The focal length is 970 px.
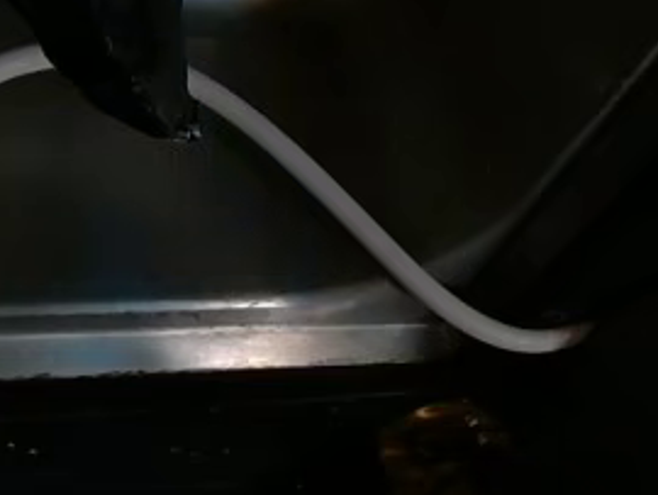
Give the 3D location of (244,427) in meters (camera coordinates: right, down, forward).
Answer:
(-0.039, 0.083, 0.451)

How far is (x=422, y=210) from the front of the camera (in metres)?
0.429

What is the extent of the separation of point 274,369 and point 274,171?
0.092 m

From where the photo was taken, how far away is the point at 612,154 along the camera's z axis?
1.211ft

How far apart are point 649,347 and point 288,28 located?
0.233 metres

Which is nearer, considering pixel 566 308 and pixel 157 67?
pixel 157 67

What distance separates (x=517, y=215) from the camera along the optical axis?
0.410 meters

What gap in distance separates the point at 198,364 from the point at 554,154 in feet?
0.564

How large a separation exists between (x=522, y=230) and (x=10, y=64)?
0.223 metres

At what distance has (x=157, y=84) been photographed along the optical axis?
96mm

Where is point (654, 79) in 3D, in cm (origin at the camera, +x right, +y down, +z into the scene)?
(11.8, -6.1, 34.5)

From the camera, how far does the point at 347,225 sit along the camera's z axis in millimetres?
416

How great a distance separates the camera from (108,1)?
0.266ft

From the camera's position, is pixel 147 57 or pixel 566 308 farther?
pixel 566 308

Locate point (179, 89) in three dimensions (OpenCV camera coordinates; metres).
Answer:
(-0.016, -0.017, 0.102)

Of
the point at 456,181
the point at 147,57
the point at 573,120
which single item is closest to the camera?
the point at 147,57

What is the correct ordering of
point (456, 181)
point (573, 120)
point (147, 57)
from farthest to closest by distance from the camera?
point (456, 181)
point (573, 120)
point (147, 57)

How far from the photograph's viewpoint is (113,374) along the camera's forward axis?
0.400 meters

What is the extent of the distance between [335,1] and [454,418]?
21.8 cm

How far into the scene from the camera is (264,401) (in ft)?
1.449

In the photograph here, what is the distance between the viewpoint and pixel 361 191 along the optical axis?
430mm

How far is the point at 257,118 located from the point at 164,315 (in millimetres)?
93
